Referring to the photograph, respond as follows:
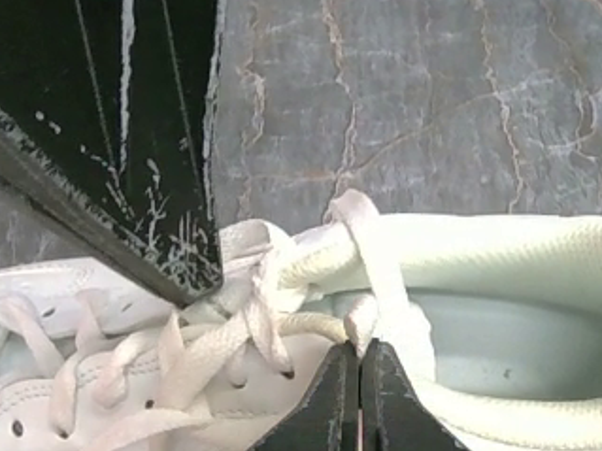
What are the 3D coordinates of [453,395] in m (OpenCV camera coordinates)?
(0.035, 0.039, 0.165)

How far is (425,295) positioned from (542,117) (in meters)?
0.14

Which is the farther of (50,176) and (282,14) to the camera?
(282,14)

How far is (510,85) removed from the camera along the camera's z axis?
1.076ft

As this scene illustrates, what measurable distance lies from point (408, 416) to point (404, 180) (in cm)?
21.0

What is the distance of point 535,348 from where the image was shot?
0.757 ft

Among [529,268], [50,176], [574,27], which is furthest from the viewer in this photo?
[574,27]

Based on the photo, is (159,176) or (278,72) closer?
(159,176)

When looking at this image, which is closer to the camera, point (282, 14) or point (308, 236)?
point (308, 236)

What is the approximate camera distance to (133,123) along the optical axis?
0.15 m

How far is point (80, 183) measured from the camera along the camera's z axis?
137mm

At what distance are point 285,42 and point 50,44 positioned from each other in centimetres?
22.5

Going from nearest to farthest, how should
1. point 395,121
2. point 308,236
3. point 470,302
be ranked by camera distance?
point 308,236 → point 470,302 → point 395,121

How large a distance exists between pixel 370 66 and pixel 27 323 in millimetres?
197

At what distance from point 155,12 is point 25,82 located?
0.03 metres

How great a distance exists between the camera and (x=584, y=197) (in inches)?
11.76

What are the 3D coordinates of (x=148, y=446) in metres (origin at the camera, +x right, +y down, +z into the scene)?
(-0.033, 0.048, 0.163)

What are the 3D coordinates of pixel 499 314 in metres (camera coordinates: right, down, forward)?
(0.062, 0.028, 0.228)

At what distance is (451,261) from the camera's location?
196mm

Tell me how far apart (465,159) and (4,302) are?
188 mm

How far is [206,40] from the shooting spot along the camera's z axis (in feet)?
0.50

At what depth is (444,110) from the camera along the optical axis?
323mm

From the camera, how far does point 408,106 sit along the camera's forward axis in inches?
12.78
